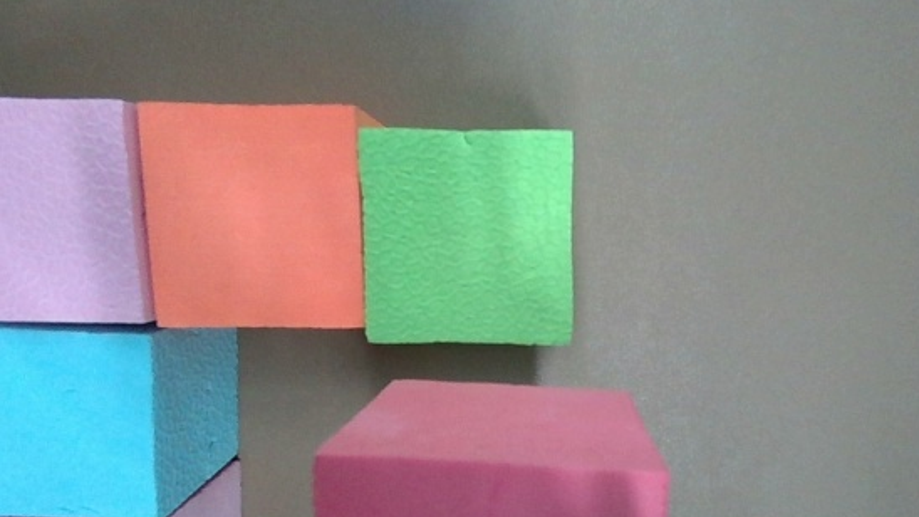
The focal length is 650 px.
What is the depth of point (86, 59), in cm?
22.4
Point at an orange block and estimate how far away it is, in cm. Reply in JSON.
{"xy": [254, 217], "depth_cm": 17.7}
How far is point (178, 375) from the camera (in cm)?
20.0
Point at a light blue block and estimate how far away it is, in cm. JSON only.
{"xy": [108, 420], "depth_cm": 18.5}
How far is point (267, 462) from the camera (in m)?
0.251
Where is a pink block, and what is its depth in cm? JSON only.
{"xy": [64, 214], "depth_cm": 17.1}
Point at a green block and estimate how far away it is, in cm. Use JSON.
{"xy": [467, 237], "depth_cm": 18.1}
